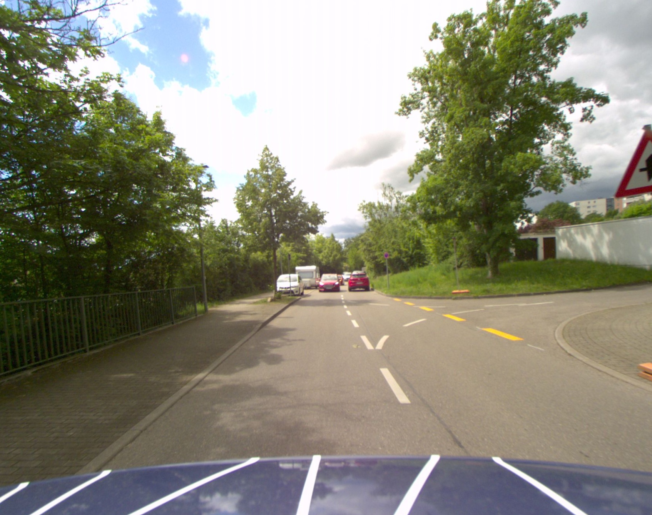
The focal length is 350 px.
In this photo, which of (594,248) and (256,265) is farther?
(256,265)

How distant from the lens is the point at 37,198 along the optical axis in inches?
290

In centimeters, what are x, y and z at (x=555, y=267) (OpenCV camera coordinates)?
(1291, 60, 2012)

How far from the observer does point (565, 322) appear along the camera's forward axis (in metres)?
9.07

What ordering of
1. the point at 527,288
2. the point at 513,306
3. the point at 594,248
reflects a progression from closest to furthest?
1. the point at 513,306
2. the point at 527,288
3. the point at 594,248

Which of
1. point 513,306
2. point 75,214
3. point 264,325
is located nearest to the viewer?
point 75,214

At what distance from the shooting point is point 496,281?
19.6 meters

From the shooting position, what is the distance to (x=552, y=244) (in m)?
32.5

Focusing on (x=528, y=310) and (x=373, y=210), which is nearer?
(x=528, y=310)

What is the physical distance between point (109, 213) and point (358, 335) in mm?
6527

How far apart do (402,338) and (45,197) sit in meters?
9.22

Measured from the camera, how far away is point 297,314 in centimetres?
1466

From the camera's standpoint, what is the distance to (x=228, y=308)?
1734 centimetres

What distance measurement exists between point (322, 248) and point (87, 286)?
6952 centimetres

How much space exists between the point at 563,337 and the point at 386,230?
3509 centimetres

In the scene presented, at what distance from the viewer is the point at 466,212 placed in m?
21.0

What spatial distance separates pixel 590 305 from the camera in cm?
1205

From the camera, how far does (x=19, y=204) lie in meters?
8.49

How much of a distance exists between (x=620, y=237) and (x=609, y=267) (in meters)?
2.13

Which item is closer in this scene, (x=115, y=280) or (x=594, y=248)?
(x=115, y=280)

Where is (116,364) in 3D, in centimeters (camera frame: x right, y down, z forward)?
(-402, 204, 646)

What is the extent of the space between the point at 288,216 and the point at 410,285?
34.4ft

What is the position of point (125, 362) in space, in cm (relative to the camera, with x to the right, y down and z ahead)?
(-395, 205, 666)
